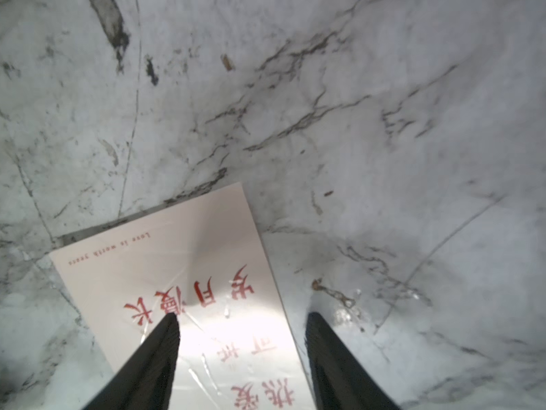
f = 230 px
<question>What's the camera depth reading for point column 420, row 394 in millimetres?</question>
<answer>109 mm</answer>
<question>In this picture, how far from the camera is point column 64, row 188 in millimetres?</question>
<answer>91 mm</answer>
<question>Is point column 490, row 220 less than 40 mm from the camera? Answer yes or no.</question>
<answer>no</answer>
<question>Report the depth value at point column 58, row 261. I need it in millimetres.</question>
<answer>98 mm</answer>
